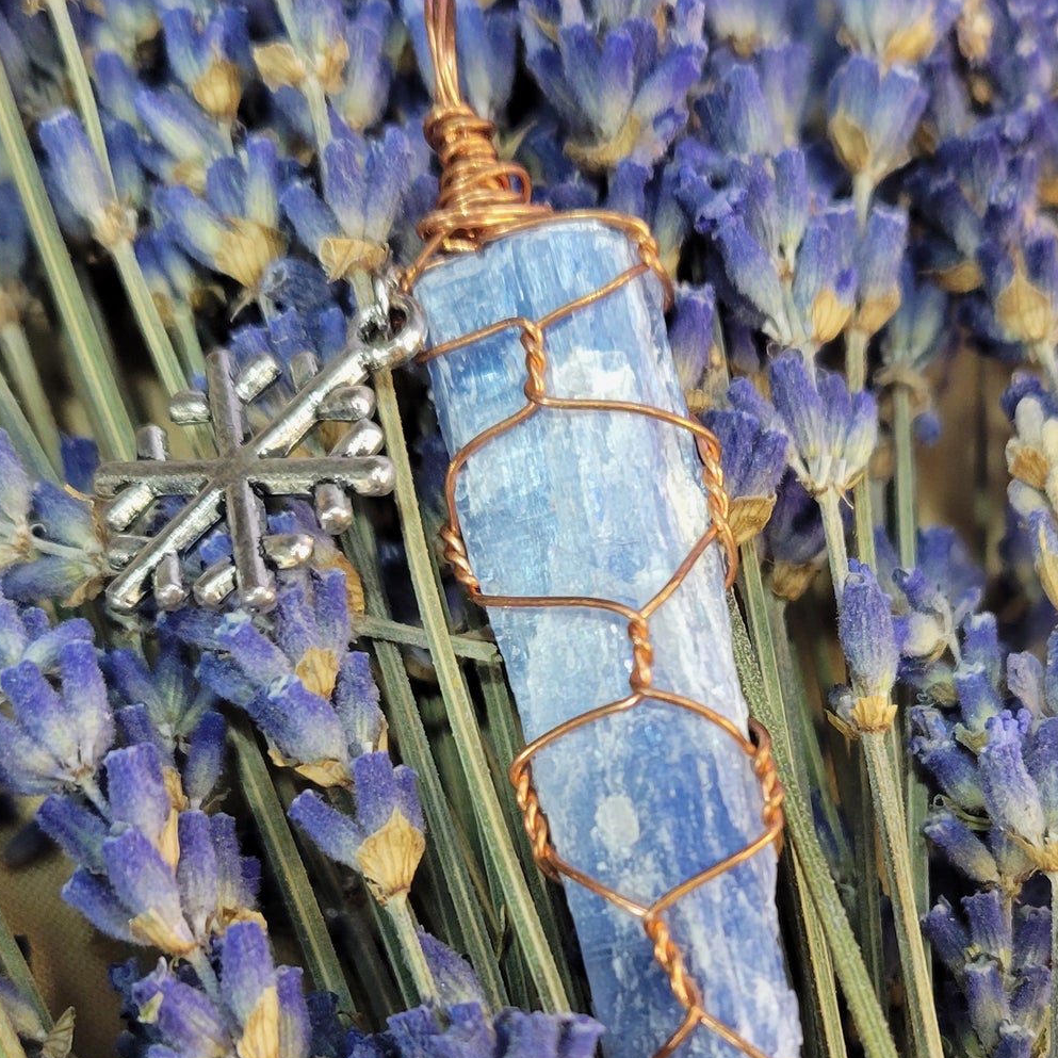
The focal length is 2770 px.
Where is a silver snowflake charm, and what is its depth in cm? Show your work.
Position in the image: (248, 474)
Endpoints: (106, 595), (423, 335)
Span in pixels = sqrt((423 - 106)**2 + (595 - 335)**2) = 410 px
True span ~ 1.7 cm
Distance from the camera = focal length * true span / span in pixels = 2770 * 1.7 / 410 = 11.5 cm
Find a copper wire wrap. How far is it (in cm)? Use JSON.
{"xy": [461, 228], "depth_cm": 11.8}
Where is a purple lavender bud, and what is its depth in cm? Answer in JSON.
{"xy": [867, 650], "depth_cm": 11.0}
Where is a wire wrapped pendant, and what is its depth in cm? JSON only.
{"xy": [623, 669], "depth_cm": 11.2}
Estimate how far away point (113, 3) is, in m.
0.126
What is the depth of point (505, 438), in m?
0.116
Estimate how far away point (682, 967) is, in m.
0.108
